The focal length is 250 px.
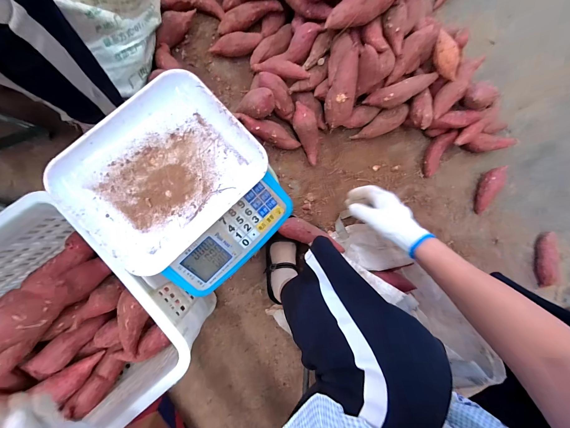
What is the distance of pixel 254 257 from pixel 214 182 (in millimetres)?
387

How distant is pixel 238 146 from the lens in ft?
1.145

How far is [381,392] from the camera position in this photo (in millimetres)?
222

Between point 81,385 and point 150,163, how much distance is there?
55.4 cm

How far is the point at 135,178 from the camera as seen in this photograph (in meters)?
0.334

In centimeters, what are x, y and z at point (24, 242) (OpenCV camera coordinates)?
(-46.2, 5.0, 43.7)

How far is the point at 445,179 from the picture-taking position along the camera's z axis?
796 mm

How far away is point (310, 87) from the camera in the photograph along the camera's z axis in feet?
2.156

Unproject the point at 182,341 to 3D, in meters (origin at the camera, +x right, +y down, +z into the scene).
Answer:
(-0.160, 0.199, 0.384)

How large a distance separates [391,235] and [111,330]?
619 mm

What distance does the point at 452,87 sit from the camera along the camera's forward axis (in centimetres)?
68.4

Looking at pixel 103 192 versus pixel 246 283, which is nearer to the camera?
pixel 103 192

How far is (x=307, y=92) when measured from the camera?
0.673 meters

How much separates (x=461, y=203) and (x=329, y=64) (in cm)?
63.1

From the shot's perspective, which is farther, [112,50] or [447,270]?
[112,50]

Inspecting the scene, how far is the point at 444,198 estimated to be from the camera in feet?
2.647

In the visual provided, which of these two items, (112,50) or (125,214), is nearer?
(125,214)

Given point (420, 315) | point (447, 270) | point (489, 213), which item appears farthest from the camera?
point (489, 213)

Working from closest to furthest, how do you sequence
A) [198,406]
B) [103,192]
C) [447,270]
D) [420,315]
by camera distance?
[103,192] → [447,270] → [420,315] → [198,406]

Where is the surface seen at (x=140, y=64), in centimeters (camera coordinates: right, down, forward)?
(-34.5, -35.7, 58.6)

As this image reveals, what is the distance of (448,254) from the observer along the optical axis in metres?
0.364

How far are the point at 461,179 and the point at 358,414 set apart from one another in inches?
32.98

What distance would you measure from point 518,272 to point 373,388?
0.959 metres
